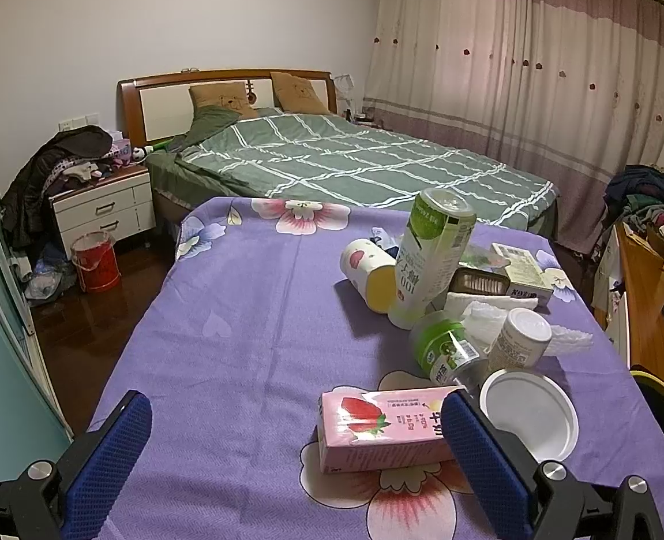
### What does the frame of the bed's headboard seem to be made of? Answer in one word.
Wood

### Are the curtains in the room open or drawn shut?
The curtains are drawn shut.

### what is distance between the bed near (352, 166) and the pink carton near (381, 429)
1550mm.

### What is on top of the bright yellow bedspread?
The bedspread is green, not yellow.

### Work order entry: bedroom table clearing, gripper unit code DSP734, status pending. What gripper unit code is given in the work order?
The gripper unit code is DSP734.

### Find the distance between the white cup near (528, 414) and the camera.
260mm.

